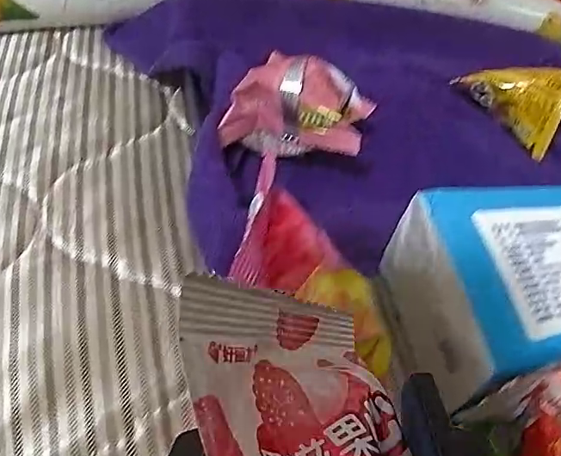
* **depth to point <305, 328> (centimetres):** 9.6
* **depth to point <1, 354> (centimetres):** 20.0
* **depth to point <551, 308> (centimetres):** 20.0
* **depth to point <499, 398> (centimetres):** 19.2
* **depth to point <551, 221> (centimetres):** 23.2
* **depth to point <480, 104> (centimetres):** 37.7
